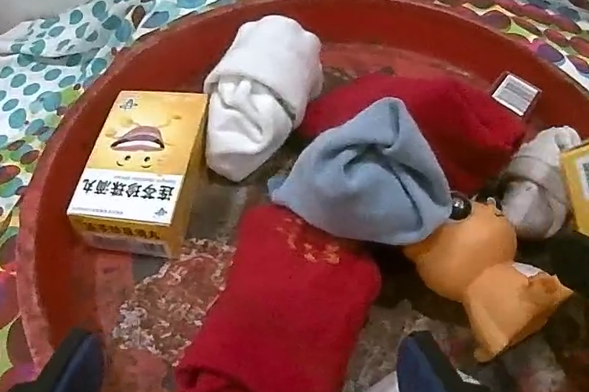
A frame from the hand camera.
> Is the strip of image to the left of the matching yellow box at pixel (136,187) narrower than the strip to its right?
(a) no (b) yes
b
> If the camera focused exactly on the red sock at pixel (262,367), would the white sock at pixel (262,84) be blurred because it lies in front of the focus or behind the focus?
(a) behind the focus (b) in front of the focus
a
